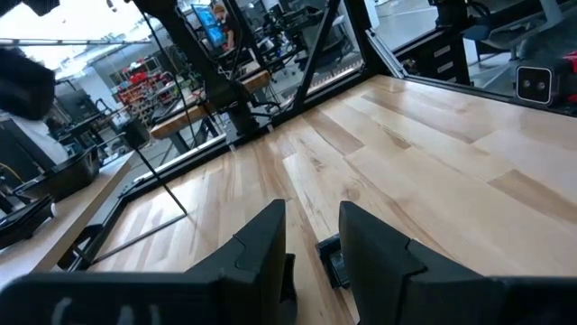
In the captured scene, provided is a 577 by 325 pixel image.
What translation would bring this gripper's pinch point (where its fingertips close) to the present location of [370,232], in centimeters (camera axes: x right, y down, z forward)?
(1.2, -0.1, -3.0)

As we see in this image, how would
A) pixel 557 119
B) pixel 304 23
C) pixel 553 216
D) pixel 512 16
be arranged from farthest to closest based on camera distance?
pixel 304 23 > pixel 512 16 > pixel 557 119 > pixel 553 216

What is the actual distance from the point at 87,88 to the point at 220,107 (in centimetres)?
445.1

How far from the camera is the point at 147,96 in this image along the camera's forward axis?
13.259ft

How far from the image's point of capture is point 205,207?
1.822ft

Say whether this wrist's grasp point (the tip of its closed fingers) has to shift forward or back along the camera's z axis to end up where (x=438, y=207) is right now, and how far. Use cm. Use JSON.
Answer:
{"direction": "forward", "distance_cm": 18.6}

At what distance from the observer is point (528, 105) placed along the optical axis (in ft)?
1.200

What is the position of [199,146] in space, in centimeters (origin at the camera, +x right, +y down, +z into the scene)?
(-26.6, -5.5, 85.7)

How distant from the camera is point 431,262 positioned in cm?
6.3

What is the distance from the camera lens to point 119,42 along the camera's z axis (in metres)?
3.988

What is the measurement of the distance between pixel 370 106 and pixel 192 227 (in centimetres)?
41.2

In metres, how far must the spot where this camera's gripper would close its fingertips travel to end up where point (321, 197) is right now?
0.296

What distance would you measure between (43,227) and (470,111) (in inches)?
22.53

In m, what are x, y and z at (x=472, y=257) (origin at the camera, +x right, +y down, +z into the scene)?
(0.150, 0.076, 0.238)

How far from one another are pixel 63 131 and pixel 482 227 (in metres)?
5.328

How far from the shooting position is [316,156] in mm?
517

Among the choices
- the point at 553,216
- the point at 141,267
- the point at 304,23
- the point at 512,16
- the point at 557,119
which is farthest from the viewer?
the point at 304,23

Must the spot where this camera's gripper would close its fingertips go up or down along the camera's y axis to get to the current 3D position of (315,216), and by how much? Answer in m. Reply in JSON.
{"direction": "down", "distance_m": 0.046}

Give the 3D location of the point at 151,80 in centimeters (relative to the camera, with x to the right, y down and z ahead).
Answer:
(-193.6, -117.3, 402.9)

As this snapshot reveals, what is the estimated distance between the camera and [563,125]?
1.012 feet

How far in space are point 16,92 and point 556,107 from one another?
0.527m

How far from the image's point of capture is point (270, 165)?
0.577 m

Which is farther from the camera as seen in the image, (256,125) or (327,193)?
(256,125)

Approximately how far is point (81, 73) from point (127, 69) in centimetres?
62.4

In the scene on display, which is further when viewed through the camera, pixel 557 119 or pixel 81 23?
pixel 81 23

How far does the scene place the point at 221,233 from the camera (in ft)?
1.469

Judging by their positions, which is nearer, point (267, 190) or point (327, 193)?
point (327, 193)
